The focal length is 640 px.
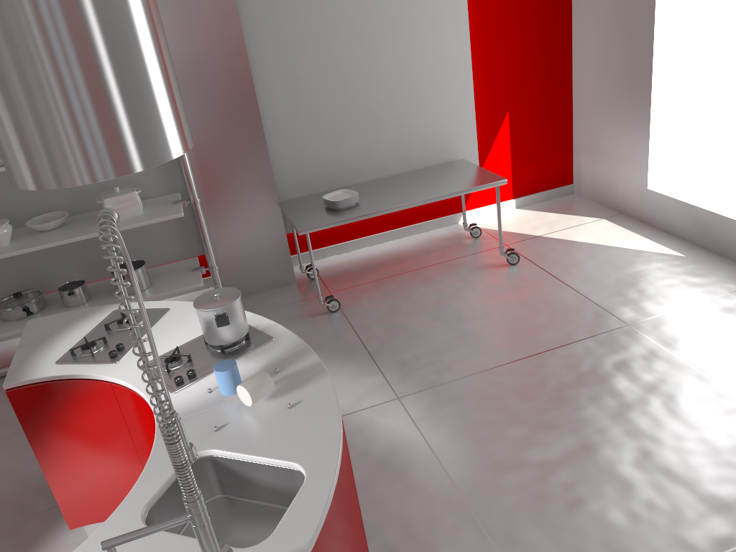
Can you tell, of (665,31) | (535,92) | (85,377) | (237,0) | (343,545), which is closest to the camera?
(343,545)

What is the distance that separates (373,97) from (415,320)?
175 centimetres

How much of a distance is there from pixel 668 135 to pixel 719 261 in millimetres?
1116

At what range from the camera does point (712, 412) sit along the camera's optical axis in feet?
10.1

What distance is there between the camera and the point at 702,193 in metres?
4.79

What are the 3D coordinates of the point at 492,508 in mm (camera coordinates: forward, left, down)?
(2740, -536, 999)

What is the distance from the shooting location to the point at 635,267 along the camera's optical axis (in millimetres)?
4519

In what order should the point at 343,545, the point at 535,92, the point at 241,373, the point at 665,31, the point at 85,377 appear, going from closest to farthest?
the point at 343,545, the point at 241,373, the point at 85,377, the point at 665,31, the point at 535,92

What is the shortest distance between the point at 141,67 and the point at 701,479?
273 cm

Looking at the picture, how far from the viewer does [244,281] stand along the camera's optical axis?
4.97 meters

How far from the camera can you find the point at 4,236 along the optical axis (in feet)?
13.1

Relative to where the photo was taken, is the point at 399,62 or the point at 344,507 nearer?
the point at 344,507

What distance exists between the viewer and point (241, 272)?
4939 millimetres

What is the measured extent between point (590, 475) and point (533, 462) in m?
0.25

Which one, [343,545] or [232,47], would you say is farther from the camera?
[232,47]

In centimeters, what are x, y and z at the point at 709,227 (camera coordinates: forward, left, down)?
(453, -243, -34)

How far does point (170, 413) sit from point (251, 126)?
3.46 meters

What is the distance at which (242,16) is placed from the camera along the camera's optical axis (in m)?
4.34

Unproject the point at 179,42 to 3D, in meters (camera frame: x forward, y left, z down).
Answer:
(4.21, 1.25, -1.54)

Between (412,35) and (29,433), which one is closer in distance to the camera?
(29,433)

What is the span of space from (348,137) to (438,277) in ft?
4.18

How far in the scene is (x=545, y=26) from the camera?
211 inches

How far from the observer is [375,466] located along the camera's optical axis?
10.1 ft
